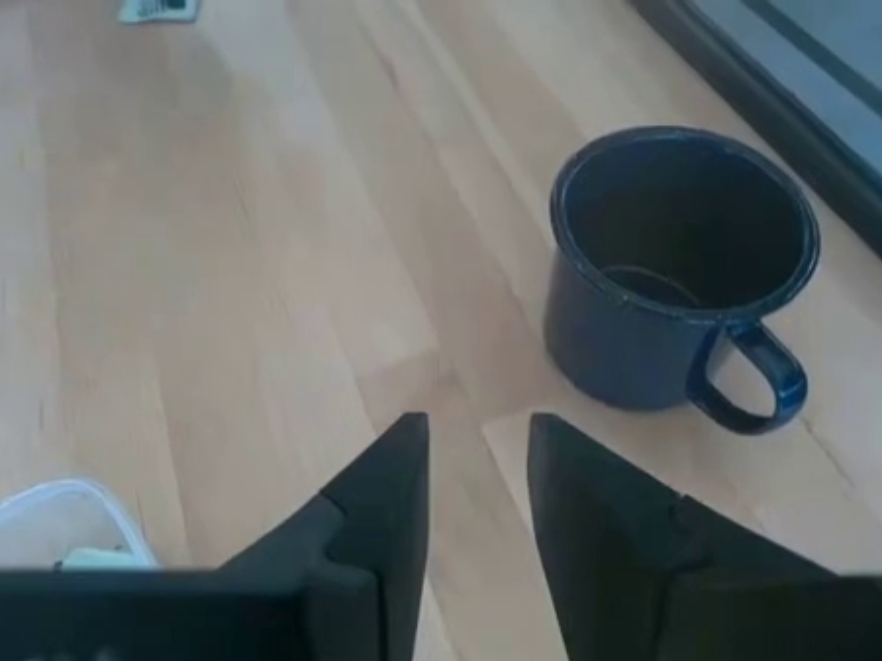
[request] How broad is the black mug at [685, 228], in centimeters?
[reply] I'd say 9.2 centimeters.
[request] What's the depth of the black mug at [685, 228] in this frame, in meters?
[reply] It's 0.304 meters away.
